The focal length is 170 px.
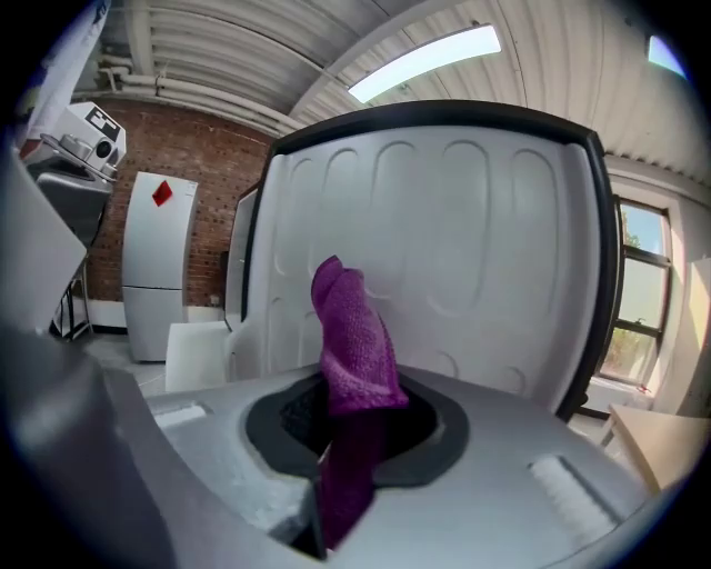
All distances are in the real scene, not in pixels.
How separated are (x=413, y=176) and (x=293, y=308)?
17.9 cm

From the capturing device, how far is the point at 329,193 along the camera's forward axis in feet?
0.526

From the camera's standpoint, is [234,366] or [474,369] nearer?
[474,369]

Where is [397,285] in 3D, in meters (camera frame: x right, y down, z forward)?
(0.031, 0.002, 0.132)

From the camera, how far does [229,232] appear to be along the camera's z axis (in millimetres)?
1468

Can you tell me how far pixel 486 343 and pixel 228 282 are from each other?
25.81 inches

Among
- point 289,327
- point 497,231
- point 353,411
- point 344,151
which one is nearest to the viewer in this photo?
point 353,411

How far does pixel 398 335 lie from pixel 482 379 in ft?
0.247

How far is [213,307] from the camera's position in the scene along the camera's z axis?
1.478 m

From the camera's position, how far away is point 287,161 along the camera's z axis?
18.3 centimetres

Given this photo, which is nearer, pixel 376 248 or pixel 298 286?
pixel 376 248

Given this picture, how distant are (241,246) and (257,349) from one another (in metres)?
0.444

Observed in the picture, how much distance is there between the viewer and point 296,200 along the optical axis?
0.590ft

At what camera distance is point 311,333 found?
0.169 m

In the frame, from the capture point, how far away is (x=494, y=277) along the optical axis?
0.324ft

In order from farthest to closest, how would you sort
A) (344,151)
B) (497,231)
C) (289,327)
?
1. (289,327)
2. (344,151)
3. (497,231)

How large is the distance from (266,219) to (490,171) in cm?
23.6

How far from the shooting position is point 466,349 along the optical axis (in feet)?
0.347

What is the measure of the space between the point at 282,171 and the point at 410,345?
0.247m

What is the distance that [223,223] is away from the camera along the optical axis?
1.410 meters

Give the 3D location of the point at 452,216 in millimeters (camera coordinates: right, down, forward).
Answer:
(71, -50, 112)

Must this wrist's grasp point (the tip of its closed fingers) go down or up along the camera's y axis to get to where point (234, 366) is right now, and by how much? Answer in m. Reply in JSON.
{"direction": "down", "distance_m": 0.054}

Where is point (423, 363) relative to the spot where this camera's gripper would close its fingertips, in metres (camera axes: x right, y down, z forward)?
(0.058, 0.012, 0.013)

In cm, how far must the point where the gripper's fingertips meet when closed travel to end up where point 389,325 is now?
4.6

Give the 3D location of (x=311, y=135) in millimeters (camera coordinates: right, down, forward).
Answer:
(-57, -179, 160)

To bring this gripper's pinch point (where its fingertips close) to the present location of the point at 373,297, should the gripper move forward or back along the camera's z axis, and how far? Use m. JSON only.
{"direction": "forward", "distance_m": 0.034}

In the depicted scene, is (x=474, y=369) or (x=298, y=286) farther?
(x=298, y=286)
